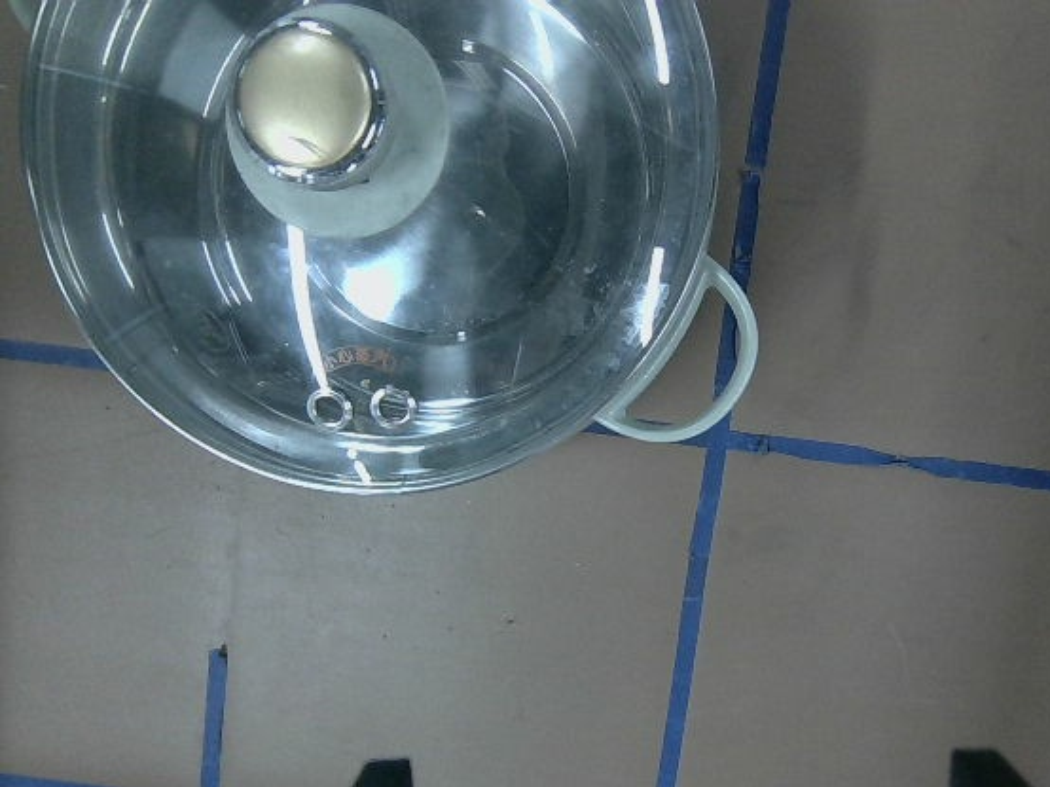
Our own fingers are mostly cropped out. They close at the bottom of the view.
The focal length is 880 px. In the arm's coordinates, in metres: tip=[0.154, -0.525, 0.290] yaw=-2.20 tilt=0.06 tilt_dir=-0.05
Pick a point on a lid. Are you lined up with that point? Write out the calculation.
Lid: at (385, 308)
Where the gripper would land: (654, 530)
Error right in the image ≈ -0.114 m
Error up in the image ≈ 0.111 m
Image right, in the arm's axes = (cos(yaw), sin(yaw)) = (cos(-2.20), sin(-2.20)) = (-0.589, -0.808)
Image up, in the arm's axes = (-sin(yaw), cos(yaw)) = (0.808, -0.589)
Move = error right × image right + error up × image up = -0.114 × (-0.589, -0.808) + 0.111 × (0.808, -0.589) = (0.157, 0.027) m
New position = tip + move = (0.154, -0.525) + (0.157, 0.027) = (0.311, -0.498) m
Distance to move = √(0.157² + 0.027²) = 0.159 m
Lined up (within 0.02 m)? 0.159 ≥ 0.02, so no
